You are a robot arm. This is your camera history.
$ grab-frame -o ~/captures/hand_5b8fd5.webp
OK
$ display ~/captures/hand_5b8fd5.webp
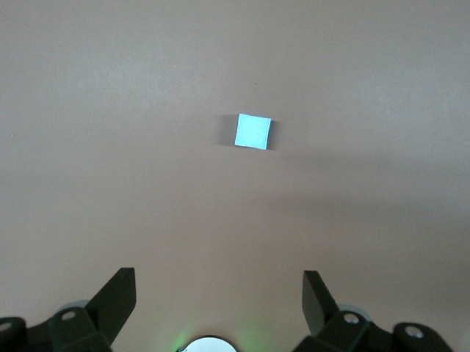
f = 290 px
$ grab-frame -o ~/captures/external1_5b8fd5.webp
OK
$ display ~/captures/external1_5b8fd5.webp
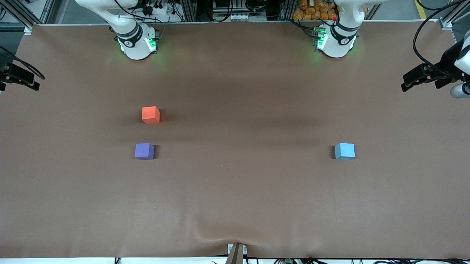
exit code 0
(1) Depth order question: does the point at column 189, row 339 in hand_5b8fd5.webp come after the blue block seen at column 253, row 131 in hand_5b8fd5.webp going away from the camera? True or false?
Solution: true
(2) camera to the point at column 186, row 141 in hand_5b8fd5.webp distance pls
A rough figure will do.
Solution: 0.61 m
